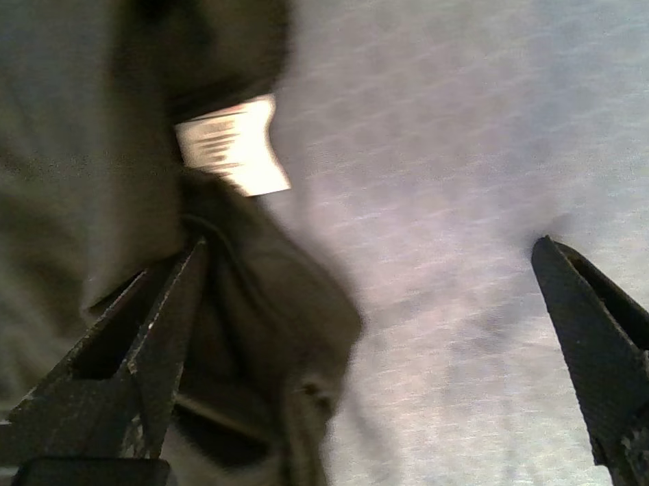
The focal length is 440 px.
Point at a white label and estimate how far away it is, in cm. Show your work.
Pixel: (235, 143)
Endpoints: (184, 160), (270, 143)
Size in pixels = √((270 − 184)² + (160 − 143)²) = 88 px
Actual size ≈ 2.4 cm
Depth = focal length × actual size / size in pixels = 440 × 2.4 / 88 = 12.0 cm
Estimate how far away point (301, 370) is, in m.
0.144
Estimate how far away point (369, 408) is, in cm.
15.5
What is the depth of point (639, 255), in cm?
13.2
